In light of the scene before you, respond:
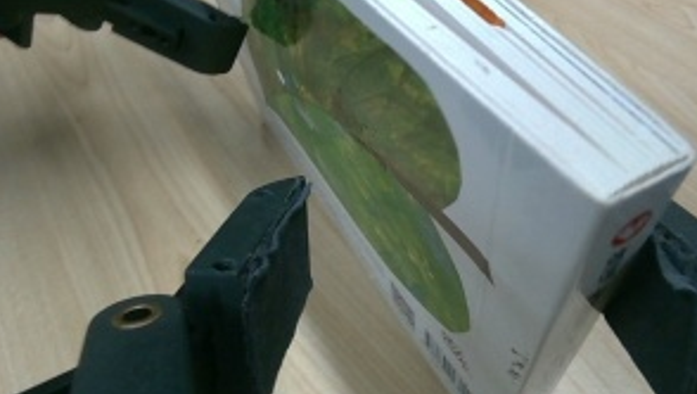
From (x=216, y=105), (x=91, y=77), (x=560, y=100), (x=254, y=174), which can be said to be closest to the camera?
(x=560, y=100)

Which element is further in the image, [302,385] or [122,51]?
[122,51]

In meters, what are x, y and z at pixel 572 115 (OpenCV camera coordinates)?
(0.028, -0.010, 0.061)

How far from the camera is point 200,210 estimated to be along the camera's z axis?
22.9cm

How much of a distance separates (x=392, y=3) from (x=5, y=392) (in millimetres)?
194

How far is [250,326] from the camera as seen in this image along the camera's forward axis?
0.071 metres

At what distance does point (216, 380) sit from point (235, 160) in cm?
18.0

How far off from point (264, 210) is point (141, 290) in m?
0.142

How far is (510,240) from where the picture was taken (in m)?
0.072

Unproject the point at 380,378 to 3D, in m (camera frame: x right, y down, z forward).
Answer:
(0.011, 0.061, 0.174)

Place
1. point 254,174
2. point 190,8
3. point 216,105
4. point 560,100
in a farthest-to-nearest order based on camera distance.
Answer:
point 216,105 > point 254,174 > point 190,8 > point 560,100

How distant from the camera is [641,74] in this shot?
0.803 ft

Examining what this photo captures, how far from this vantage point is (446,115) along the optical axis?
0.071 meters

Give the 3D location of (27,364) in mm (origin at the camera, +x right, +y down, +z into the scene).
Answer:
(-112, 59, 196)

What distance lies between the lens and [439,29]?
0.071 meters

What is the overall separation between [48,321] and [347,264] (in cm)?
11.2

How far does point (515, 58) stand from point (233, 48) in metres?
0.135

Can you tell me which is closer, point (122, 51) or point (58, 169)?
point (58, 169)

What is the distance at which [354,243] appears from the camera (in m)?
0.195

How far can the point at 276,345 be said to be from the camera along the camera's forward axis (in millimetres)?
80

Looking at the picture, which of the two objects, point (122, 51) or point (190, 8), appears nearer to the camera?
point (190, 8)

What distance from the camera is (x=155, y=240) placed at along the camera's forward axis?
8.74 inches

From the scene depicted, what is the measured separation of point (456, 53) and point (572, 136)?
0.019 metres
